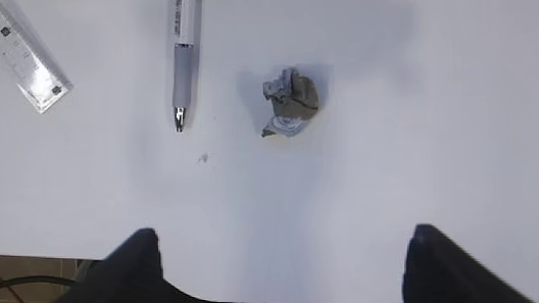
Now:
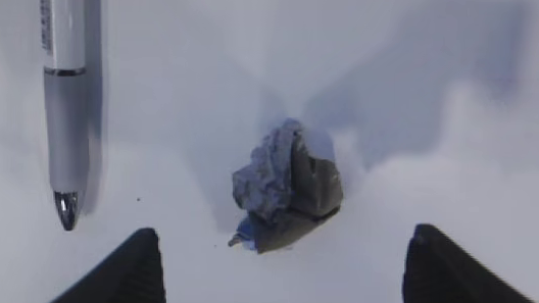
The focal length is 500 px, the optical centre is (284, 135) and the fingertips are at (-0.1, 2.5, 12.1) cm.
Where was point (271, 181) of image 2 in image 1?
[281, 88]
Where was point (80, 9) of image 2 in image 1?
[193, 15]
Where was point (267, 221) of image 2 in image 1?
[279, 99]
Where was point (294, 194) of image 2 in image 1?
[292, 92]
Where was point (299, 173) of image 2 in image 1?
[294, 83]
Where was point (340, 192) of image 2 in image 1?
[316, 95]
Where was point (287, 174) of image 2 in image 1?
[289, 84]
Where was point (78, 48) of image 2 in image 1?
[191, 32]
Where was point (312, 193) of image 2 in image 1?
[300, 89]
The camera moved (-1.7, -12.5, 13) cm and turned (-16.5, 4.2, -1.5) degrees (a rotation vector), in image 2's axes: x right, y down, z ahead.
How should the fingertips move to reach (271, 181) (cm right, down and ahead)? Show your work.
Same point in image 1: (281, 88)
Lens distortion: small
With the camera's turn undone = (281, 88) rotated by (16.5, -4.2, 1.5) degrees = (246, -67)
Shift in y = -67 - 181 = -248 px
Pixels from centre = -67 - 135 = -202 px
Depth = (focal length · move down - pixels from centre · move ahead) / shift = (500 · (-12.5) - (-202) · 13) / (-248) = (-6250 - (-2626)) / (-248) = -3624 / (-248) = 14.6 cm
Right of the camera = (x - centre x) · depth / focal length = (271 - 284) · 14.6 / 500 = -0.4 cm
Down from the camera = (y - centre y) · depth / focal length = (181 - 135) · 14.6 / 500 = 1.3 cm
From the fingertips = (right, down, depth) - fingertips = (-0.4, 1.3, 14.6) - (-0.1, 2.5, 12.1) = (-0.3, -1.2, 2.5) cm
Between the fingers? no
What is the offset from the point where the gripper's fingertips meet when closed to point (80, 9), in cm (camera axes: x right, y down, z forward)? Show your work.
Same point in image 1: (193, 15)
Lens distortion: small
With the camera's turn undone = (193, 15) rotated by (16.5, -4.2, 1.5) degrees = (146, -161)
Shift in y = -161 - 9 = -170 px
Pixels from centre = -161 - 135 = -296 px
Depth = (focal length · move down - pixels from centre · move ahead) / shift = (500 · (-12.5) - (-296) · 13) / (-170) = (-6250 - (-3848)) / (-170) = -2402 / (-170) = 14.1 cm
Right of the camera = (x - centre x) · depth / focal length = (80 - 284) · 14.1 / 500 = -5.8 cm
Down from the camera = (y - centre y) · depth / focal length = (9 - 135) · 14.1 / 500 = -3.6 cm
From the fingertips = (right, down, depth) - fingertips = (-5.8, -3.6, 14.1) - (-0.1, 2.5, 12.1) = (-5.7, -6.1, 2.0) cm
Between the fingers? no
